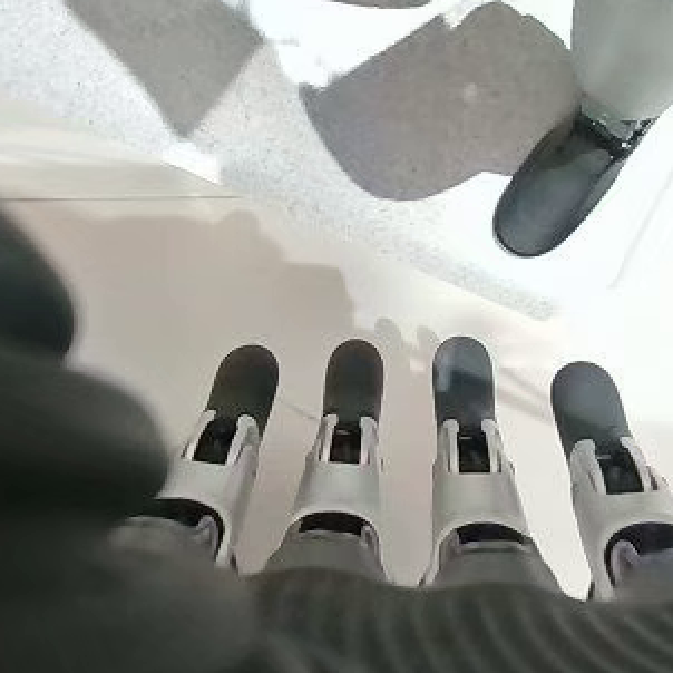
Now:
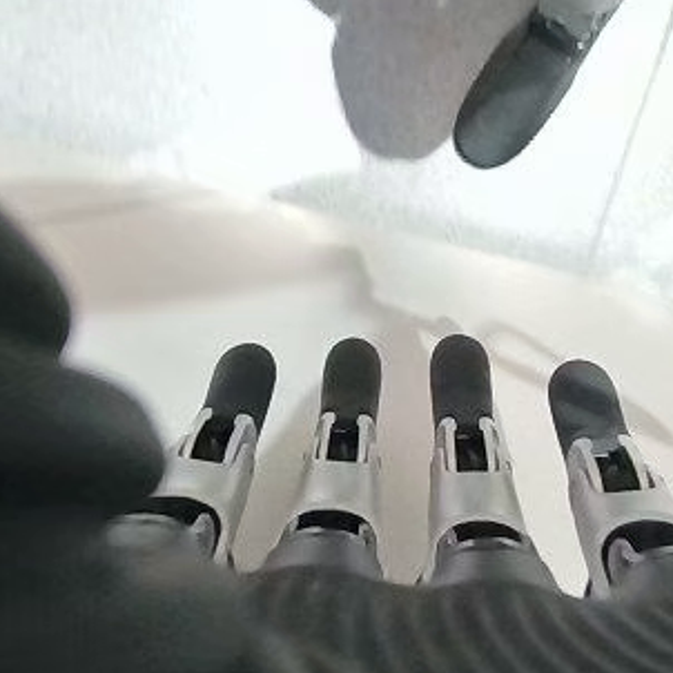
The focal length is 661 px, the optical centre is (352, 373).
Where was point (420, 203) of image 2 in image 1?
[433, 245]
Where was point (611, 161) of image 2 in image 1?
[628, 235]
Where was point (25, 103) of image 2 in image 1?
[49, 79]
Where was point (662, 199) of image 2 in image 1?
out of view
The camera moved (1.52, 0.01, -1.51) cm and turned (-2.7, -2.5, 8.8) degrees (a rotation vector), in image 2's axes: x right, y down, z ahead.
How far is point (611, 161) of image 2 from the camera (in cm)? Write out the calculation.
Match in image 1: (628, 235)
Lens distortion: small
Without the rotation = (628, 235) rotated by (2.7, 2.5, -8.8) degrees = (638, 155)
Parallax in x = 638 - 611 = 27 px
Pixels from centre = 638 - 352 = 286 px
Depth = (focal length * move right - pixels from centre * move ahead) / parallax = (661 * 1.52 - 286 * (-1.51)) / 27 = (1004.72 - (-431.86)) / 27 = 1436.58 / 27 = 53.2 cm
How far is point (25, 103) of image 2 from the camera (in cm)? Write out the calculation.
Match in image 1: (49, 79)
Lens distortion: small
Without the rotation = (49, 79) rotated by (2.7, 2.5, -8.8) degrees = (34, 96)
Parallax in x = 34 - 25 = 9 px, too small to triangulate
Depth by eye: about 56.3 cm
